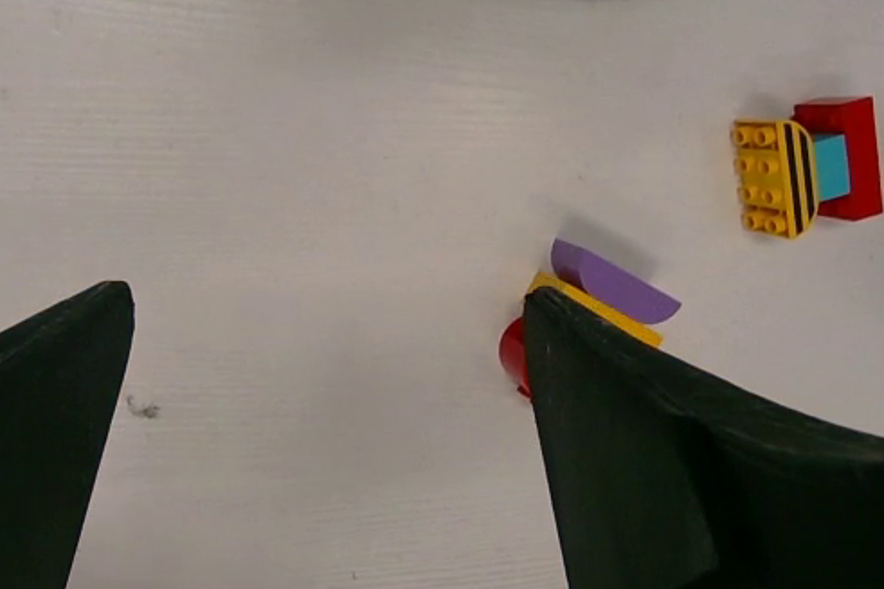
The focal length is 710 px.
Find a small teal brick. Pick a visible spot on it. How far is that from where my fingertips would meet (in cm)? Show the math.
Where the fingertips would meet: pixel (321, 299), depth: about 14.9 cm
Small teal brick: pixel (829, 144), depth: about 35.6 cm
Forward = object depth - fingertip depth = 35.6 - 14.9 = 20.7 cm
Right of the fingertips: about 25.2 cm
Down from the fingertips: about -5.5 cm
Straight-line distance = sqrt(forward^2 + right^2 + down^2) = sqrt(20.7^2 + 25.2^2 + (-5.5)^2) = 33.1 cm
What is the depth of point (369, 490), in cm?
37.0
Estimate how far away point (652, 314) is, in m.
0.351
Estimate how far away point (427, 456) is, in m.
0.373
